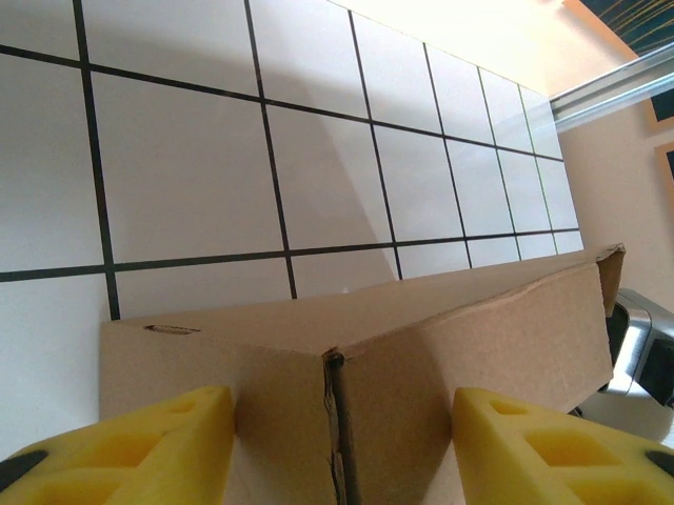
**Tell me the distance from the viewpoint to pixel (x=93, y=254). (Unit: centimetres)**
About 18.8 cm from the camera.

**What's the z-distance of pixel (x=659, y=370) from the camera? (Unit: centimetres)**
The camera is 17.9 cm from pixel (x=659, y=370).

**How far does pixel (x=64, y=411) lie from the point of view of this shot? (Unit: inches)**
The camera is 6.7 in from pixel (x=64, y=411).

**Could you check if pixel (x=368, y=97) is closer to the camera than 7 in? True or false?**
False

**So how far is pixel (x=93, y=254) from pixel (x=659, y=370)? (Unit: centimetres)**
Around 25.6 cm, point to point.

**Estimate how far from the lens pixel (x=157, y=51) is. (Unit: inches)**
It's 8.9 in away.

